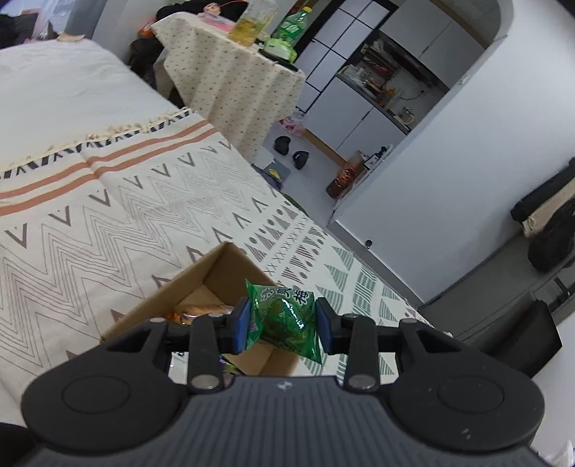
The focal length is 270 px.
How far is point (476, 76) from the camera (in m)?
0.953
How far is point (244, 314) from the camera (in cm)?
11.5
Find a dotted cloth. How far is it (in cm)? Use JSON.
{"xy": [230, 83], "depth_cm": 69.5}
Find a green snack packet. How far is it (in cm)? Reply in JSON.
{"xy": [284, 320], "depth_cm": 13.3}
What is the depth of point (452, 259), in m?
1.494
